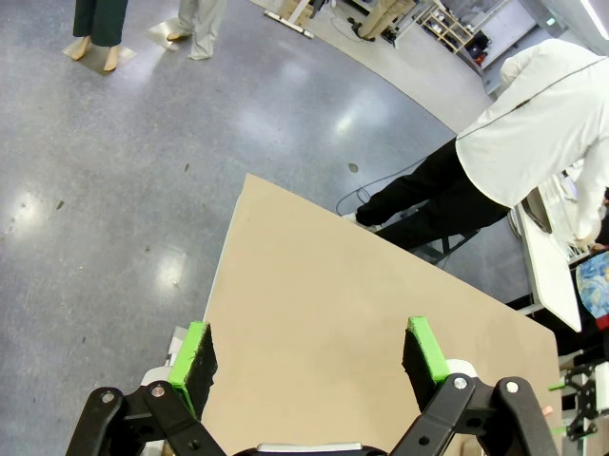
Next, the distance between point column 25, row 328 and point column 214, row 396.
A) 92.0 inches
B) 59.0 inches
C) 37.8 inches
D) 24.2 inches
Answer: C
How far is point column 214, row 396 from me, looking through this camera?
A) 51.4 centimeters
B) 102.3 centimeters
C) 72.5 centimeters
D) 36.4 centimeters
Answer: D
